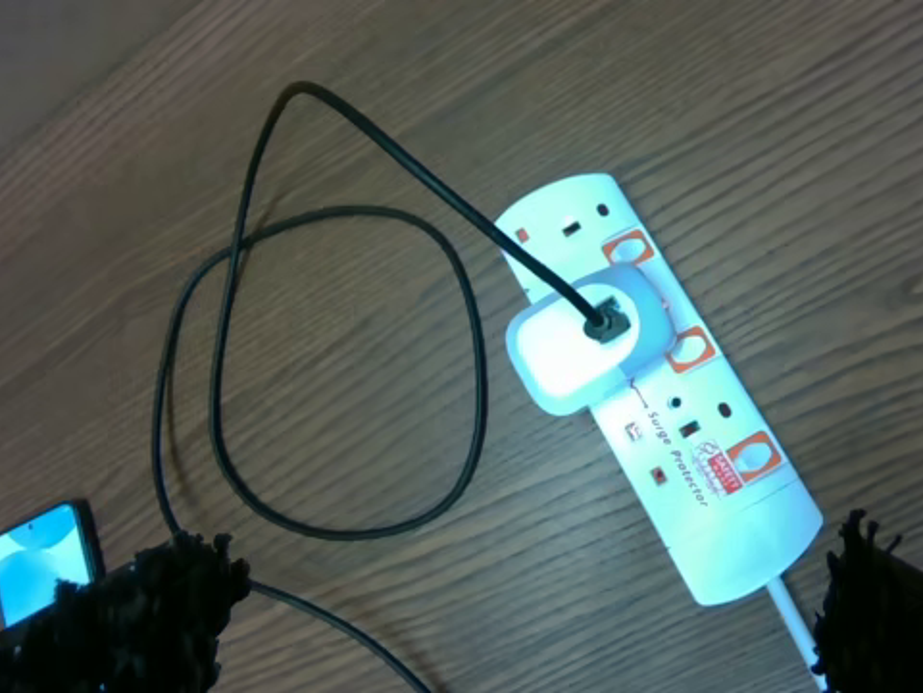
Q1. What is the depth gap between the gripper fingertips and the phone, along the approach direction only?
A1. Close to 0.221 m.

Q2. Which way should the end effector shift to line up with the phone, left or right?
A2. left

